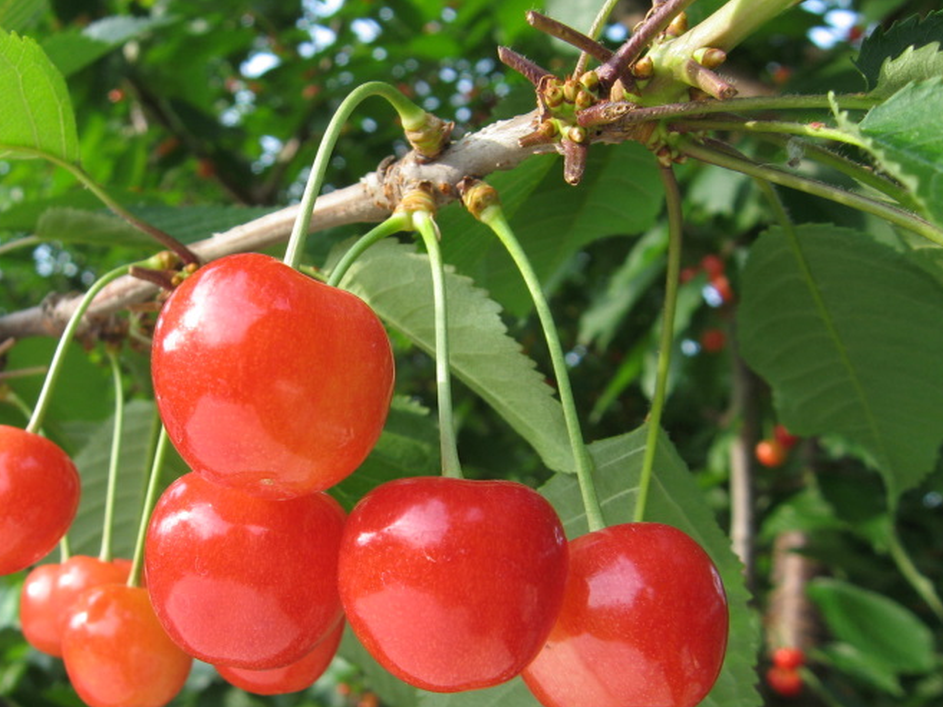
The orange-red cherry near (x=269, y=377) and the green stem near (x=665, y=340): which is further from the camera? The green stem
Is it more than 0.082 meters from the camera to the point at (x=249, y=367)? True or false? True
